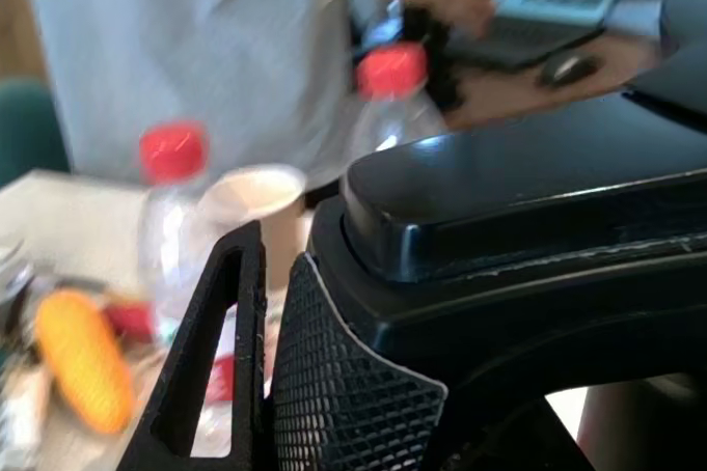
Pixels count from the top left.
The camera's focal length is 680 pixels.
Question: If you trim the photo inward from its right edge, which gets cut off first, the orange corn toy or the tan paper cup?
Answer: The tan paper cup

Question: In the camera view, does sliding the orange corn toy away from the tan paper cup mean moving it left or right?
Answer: Left

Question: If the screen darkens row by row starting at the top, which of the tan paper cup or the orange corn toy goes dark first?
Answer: The tan paper cup

